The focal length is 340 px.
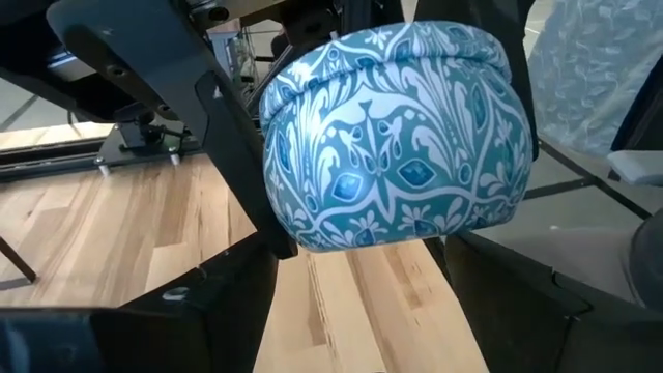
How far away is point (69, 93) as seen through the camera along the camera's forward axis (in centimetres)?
12.1

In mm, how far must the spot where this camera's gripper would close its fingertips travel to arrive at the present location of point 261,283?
37

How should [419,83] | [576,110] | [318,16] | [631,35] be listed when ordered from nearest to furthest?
[419,83]
[318,16]
[631,35]
[576,110]

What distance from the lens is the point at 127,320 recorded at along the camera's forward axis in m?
0.04

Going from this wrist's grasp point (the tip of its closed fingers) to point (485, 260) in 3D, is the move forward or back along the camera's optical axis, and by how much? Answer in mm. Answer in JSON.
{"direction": "back", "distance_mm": 26}

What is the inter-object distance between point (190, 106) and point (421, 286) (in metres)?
0.33

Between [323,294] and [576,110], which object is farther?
[576,110]

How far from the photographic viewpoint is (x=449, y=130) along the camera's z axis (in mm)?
67

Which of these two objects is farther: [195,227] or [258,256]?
[195,227]

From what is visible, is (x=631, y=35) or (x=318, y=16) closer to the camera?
(x=318, y=16)

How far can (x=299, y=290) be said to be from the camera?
365 mm

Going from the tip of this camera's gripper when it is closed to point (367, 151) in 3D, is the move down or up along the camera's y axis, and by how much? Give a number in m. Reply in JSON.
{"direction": "up", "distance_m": 0.027}

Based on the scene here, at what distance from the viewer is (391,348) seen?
12.20 inches

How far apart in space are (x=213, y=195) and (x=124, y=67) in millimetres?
427

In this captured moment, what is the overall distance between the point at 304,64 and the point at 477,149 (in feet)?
0.13

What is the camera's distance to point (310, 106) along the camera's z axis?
7.3 centimetres

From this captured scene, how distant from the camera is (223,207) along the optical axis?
48.3cm

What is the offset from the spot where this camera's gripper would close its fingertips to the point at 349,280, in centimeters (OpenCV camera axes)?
(0.8, 8.2, 26.4)

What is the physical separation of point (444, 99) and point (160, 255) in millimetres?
427

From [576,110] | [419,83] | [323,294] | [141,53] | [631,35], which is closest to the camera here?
[419,83]

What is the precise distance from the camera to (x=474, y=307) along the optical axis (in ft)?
0.29

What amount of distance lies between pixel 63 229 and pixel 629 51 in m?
1.86

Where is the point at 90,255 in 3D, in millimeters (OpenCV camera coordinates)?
(-300, 81, 411)

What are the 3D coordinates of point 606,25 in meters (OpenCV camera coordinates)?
(1.113, -0.670, 1.357)

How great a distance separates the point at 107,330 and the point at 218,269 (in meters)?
0.04

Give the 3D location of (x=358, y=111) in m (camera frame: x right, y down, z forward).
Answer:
(0.005, -0.016, 0.069)

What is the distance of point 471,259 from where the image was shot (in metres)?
0.09
